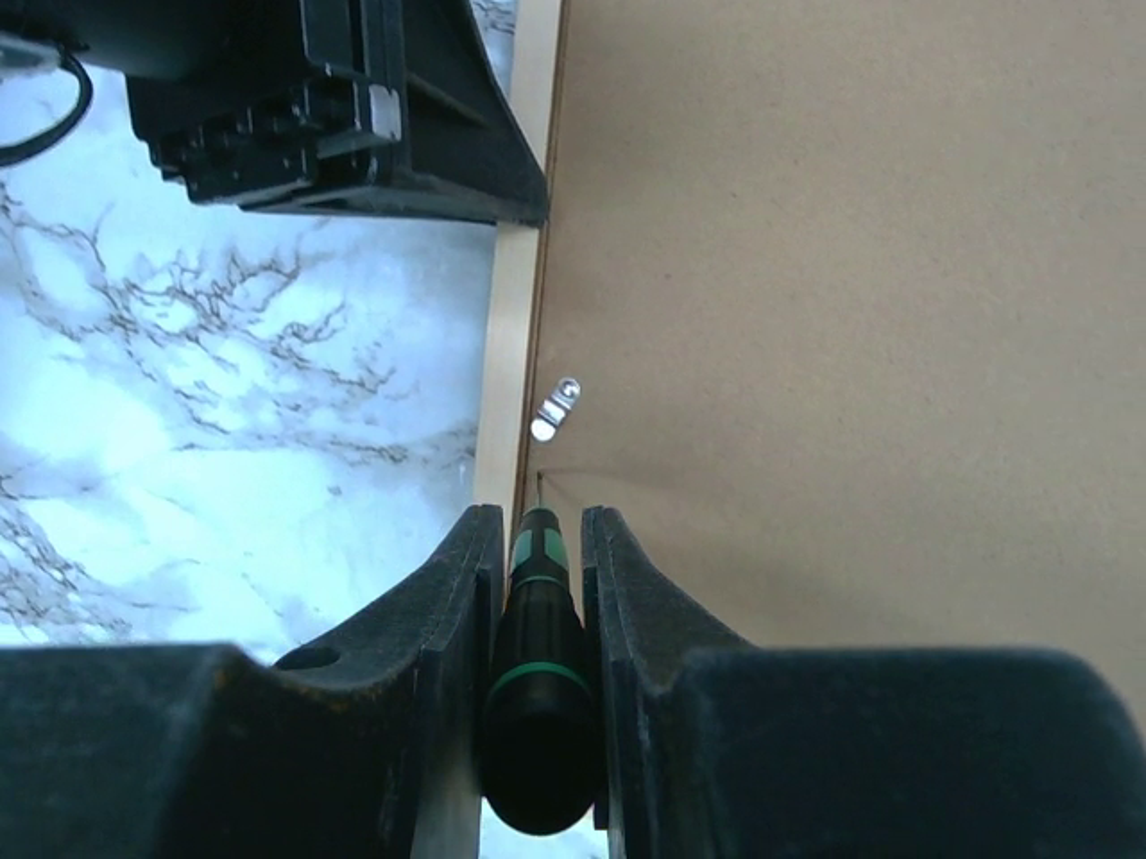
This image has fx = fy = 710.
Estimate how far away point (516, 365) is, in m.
0.228
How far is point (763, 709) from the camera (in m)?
0.032
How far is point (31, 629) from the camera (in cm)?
29.4
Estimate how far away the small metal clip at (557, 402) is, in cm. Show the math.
True size ≈ 2.3 cm
Edge pixels: (535, 439), (572, 380)
Apparent size = √((572 - 535)² + (439 - 380)²) = 70 px
Depth = focal length × true size / apparent size = 710 × 2.3 / 70 = 23.3 cm
